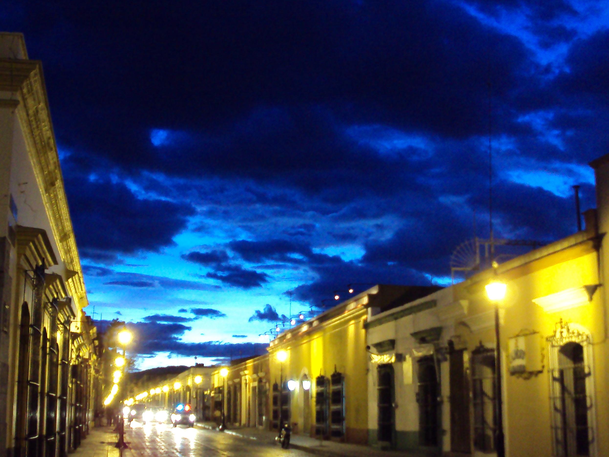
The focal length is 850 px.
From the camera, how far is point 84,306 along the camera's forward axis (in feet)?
127

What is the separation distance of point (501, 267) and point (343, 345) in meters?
15.3

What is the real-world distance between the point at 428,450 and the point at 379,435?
481cm

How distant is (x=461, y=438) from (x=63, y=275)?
491 inches

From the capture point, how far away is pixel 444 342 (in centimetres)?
2657

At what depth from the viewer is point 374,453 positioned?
95.2 feet

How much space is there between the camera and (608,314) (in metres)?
18.0

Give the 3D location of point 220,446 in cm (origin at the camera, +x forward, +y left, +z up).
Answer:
(3574, 353, -917)

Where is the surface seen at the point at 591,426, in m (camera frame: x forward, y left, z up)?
(18.39, -6.16, -4.25)

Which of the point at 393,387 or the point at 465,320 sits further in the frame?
the point at 393,387

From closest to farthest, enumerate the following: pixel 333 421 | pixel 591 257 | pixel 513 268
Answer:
pixel 591 257, pixel 513 268, pixel 333 421

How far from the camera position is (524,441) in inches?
847

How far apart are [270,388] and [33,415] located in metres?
40.3

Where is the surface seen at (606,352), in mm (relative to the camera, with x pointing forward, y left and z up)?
(18018, -6331, -2611)

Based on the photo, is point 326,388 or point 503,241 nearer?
point 503,241

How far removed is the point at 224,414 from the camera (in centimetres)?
6295

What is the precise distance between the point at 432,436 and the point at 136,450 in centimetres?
1141

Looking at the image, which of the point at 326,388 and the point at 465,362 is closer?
the point at 465,362

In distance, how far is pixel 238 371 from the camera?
222ft

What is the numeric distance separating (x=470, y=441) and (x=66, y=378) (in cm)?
1147

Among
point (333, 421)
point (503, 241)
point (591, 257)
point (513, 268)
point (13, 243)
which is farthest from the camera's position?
point (333, 421)

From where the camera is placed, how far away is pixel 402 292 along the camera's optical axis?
3377cm

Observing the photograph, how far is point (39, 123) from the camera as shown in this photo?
44.6 feet
